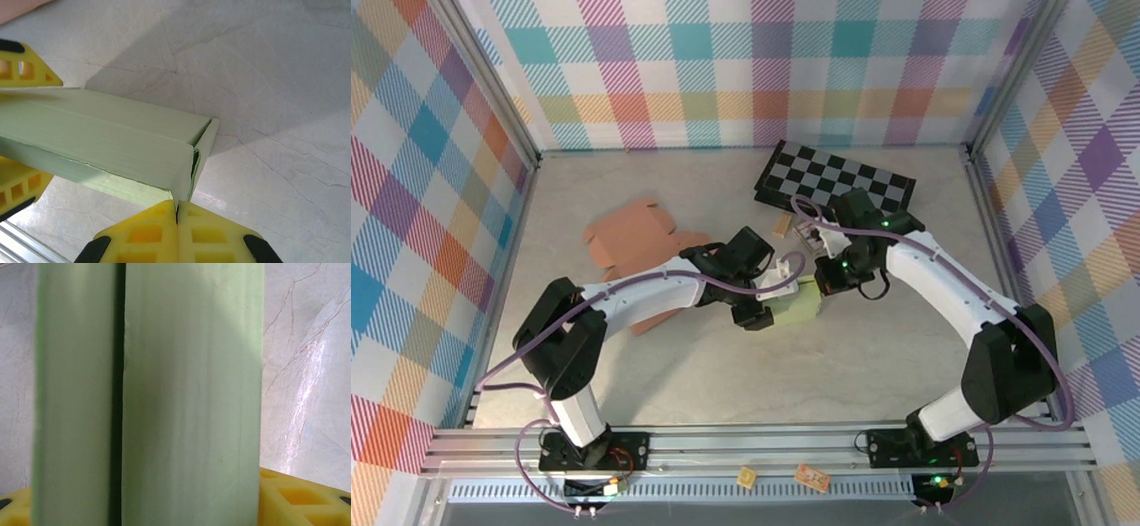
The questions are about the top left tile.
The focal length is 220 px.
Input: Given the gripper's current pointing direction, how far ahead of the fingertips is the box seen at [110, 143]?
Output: 28mm forward.
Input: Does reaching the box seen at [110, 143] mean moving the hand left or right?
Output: left
